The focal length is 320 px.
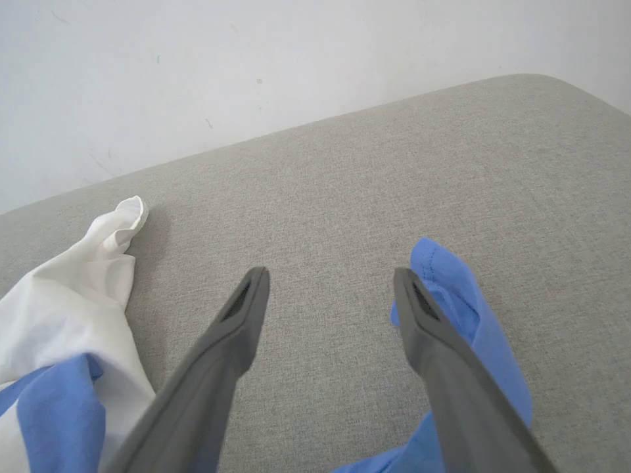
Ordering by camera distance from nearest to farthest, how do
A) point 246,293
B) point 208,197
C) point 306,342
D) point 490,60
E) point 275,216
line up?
point 246,293, point 306,342, point 275,216, point 208,197, point 490,60

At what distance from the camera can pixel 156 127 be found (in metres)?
0.651

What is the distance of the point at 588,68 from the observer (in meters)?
0.578

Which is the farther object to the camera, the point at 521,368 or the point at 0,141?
the point at 0,141

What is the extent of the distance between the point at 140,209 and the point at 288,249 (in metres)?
0.179

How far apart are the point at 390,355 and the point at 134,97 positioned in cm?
65.0

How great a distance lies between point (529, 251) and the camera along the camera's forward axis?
0.731 ft

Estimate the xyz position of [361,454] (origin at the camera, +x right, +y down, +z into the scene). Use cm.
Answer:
(2.5, 12.1, 17.6)

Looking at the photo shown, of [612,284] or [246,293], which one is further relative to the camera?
[612,284]

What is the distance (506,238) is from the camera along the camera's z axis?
23.5cm

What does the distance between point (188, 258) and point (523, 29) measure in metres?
0.651

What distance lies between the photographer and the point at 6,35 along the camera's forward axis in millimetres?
529

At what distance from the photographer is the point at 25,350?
8.85 inches

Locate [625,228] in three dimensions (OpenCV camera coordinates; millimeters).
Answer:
(225, -5, 217)

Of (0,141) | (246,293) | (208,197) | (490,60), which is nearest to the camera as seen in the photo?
(246,293)

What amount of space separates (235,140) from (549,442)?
0.661 m

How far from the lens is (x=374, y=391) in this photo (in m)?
0.194

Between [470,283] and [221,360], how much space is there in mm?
136

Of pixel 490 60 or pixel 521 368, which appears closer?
pixel 521 368

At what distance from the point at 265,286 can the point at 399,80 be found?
60.2cm

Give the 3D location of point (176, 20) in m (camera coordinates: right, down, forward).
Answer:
(-0.224, -0.348, 0.520)

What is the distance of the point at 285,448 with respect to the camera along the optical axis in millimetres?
188

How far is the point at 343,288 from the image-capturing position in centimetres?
24.2
